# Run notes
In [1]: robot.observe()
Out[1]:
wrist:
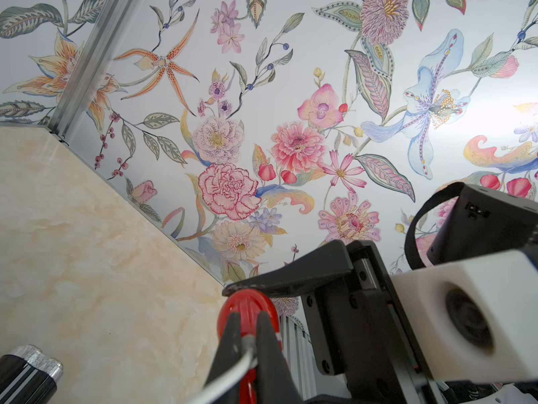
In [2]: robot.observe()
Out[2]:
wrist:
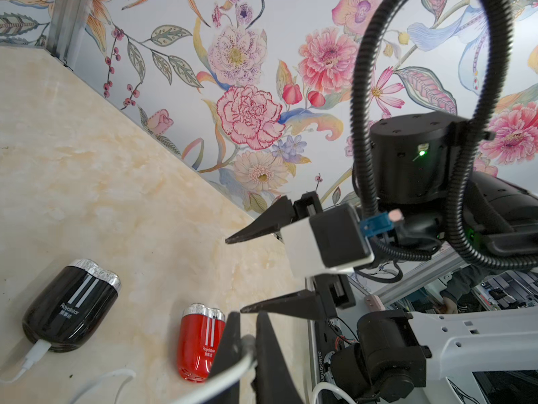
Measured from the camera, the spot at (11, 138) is 26.3 centimeters away.
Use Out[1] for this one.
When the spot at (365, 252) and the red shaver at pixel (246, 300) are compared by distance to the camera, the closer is the red shaver at pixel (246, 300).
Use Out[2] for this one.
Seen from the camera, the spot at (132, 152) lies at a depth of 40.0 centimeters.
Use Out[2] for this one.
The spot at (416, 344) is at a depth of 32.5 centimeters.
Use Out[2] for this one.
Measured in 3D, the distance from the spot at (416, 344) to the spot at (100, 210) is 45.9 centimeters.
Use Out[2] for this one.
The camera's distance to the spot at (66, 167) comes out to 29.2 centimeters.
